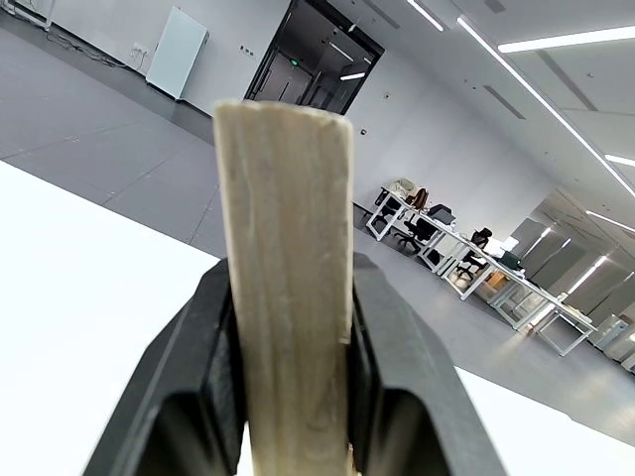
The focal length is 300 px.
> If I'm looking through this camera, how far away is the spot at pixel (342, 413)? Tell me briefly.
Seen from the camera, the spot at pixel (342, 413) lies at a depth of 6.7 cm.
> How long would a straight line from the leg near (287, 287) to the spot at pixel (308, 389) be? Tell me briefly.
From the leg near (287, 287) to the spot at pixel (308, 389) it is 2.4 cm.
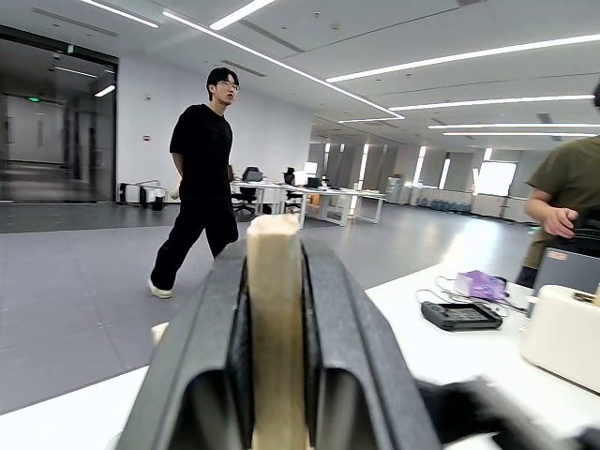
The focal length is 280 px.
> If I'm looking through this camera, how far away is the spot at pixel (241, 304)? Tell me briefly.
Seen from the camera, the spot at pixel (241, 304) lies at a depth of 6.8 cm.
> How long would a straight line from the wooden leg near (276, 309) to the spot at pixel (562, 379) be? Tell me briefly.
From the wooden leg near (276, 309) to the spot at pixel (562, 379) it is 83.2 cm.
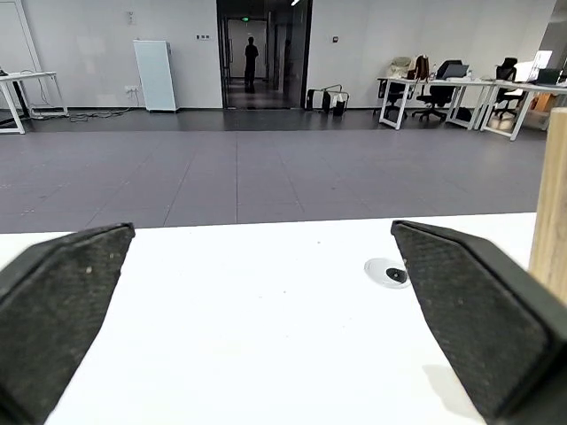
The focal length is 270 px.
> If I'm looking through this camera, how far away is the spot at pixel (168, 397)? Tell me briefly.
Seen from the camera, the spot at pixel (168, 397) lies at a depth of 23.4 cm.
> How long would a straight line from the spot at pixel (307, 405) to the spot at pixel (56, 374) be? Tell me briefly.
From the spot at pixel (307, 405) to the spot at pixel (56, 374) it is 21.9 cm.
